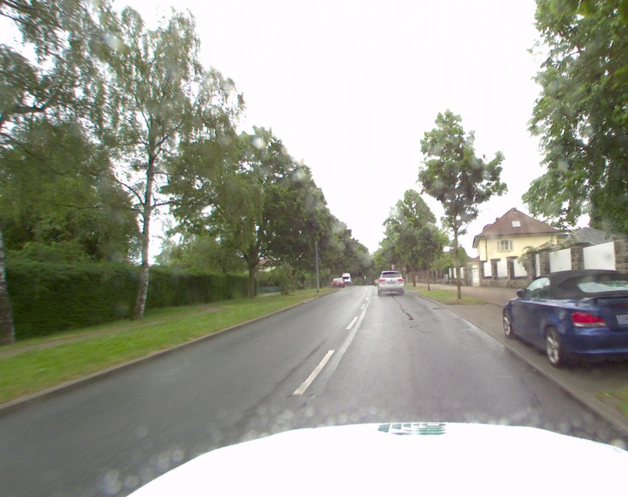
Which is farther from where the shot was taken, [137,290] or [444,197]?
[137,290]

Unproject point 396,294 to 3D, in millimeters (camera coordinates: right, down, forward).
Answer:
(5551, 3025, 26937)

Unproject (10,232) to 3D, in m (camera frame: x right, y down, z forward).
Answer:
(-15.78, -0.76, 26.85)

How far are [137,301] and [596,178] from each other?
24808 mm

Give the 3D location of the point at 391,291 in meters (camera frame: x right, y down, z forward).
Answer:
(5.31, 2.83, 27.11)

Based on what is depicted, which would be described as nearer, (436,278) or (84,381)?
(84,381)

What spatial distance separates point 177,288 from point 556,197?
23.4m

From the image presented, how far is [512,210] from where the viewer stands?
190 feet

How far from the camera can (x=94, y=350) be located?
8885 mm

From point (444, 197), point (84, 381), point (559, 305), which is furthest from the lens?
point (444, 197)

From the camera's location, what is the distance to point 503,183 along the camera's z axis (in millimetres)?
17866

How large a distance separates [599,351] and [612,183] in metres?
20.1

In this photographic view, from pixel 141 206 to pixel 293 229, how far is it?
1093cm

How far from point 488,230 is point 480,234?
158cm

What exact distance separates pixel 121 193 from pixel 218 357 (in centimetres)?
1022

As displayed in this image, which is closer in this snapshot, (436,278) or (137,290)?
(137,290)

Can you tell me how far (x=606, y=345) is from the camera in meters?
4.71

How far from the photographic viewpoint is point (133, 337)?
1084 cm

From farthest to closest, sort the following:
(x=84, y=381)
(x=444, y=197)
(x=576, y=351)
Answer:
1. (x=444, y=197)
2. (x=84, y=381)
3. (x=576, y=351)

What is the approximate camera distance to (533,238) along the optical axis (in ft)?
174

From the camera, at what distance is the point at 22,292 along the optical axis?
55.3ft

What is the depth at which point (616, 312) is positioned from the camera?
15.6 feet

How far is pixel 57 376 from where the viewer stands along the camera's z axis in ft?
22.4
